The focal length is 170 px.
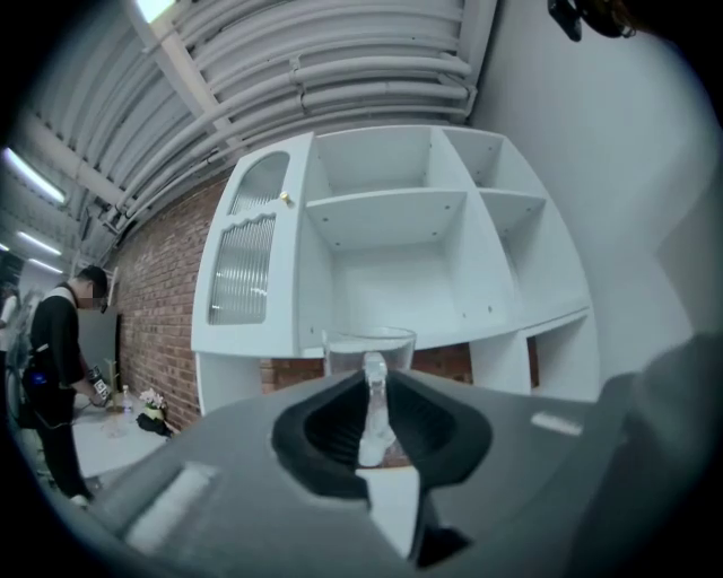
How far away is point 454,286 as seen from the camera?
493 mm

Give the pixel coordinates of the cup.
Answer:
[369,346]

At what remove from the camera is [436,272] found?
0.55 m

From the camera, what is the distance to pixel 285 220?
337 mm

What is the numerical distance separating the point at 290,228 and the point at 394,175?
1.764 feet

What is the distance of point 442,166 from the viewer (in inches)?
17.28

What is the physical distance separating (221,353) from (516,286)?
35.41 inches

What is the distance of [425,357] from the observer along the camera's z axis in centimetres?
55.1

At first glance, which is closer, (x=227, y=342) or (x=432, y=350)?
(x=227, y=342)

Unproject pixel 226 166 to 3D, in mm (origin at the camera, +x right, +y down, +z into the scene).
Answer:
(-1120, -953, 961)

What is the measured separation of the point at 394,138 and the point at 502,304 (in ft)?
1.98

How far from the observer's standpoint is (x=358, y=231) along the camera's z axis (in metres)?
0.49

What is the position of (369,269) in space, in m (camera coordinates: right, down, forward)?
(0.009, -0.056, 0.570)

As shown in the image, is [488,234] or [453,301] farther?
[453,301]

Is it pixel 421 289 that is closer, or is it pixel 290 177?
pixel 290 177

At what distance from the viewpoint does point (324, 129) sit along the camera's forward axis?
894 millimetres

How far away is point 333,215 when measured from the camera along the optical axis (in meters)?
0.41

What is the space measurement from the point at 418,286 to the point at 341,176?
0.53 meters
